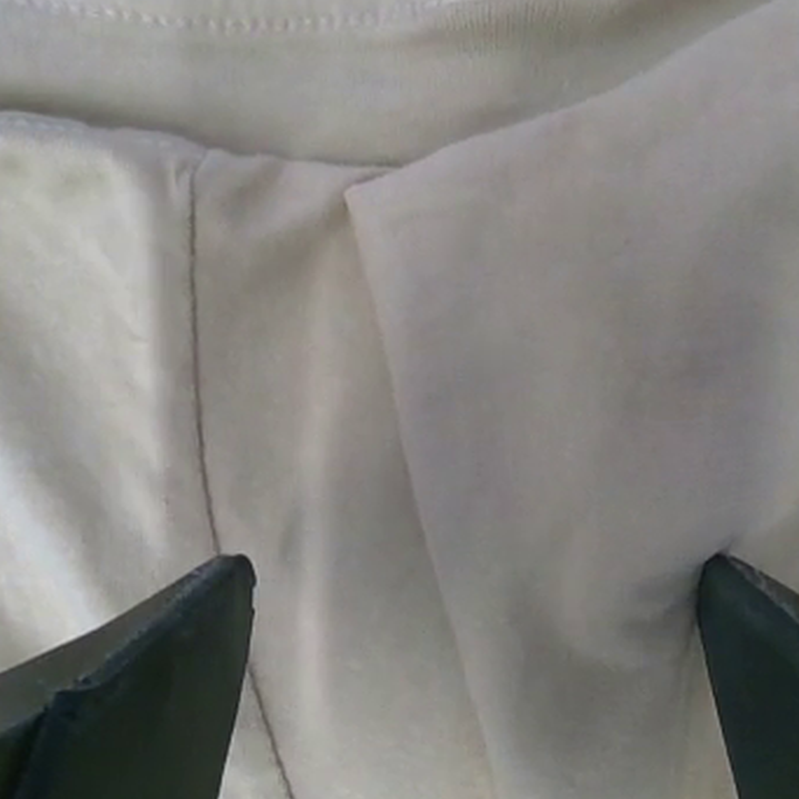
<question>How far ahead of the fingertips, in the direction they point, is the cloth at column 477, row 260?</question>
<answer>1.4 inches.</answer>
